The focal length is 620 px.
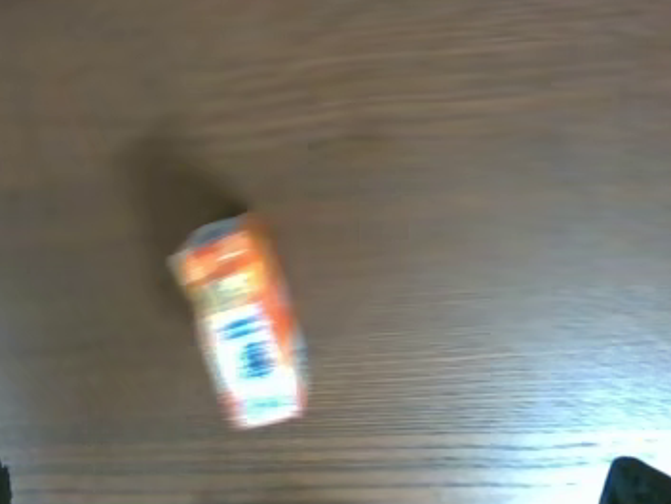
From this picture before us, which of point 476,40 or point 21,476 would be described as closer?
point 476,40

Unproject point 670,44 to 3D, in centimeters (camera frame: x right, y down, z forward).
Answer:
(13.4, -8.3, 25.5)

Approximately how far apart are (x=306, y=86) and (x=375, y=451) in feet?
0.552

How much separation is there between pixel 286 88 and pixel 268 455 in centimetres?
16.7

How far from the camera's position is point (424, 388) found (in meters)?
0.283

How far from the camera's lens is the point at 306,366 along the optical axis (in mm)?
279

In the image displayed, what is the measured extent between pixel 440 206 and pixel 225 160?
9.3cm

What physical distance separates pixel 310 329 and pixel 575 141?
0.451 ft

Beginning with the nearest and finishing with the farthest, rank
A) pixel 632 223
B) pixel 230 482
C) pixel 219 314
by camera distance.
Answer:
pixel 219 314 → pixel 632 223 → pixel 230 482

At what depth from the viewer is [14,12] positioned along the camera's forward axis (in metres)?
0.244

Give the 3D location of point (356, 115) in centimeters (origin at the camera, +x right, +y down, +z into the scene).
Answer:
(0.8, -5.6, 25.7)

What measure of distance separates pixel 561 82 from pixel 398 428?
0.166 meters

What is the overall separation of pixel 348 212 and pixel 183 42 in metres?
0.097

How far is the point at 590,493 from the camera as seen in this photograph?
29.7cm

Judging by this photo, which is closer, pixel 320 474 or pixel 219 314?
pixel 219 314

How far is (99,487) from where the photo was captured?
0.290 meters

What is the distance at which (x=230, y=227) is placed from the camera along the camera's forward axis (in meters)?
0.219

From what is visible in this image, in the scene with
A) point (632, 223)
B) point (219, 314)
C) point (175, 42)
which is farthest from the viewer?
point (632, 223)

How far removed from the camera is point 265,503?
294 millimetres

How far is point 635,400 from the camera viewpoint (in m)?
0.287

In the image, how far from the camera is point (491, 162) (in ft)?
0.861

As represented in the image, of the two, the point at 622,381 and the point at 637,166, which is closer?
the point at 637,166

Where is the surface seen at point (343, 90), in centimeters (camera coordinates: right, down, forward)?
(0.3, -6.6, 25.4)
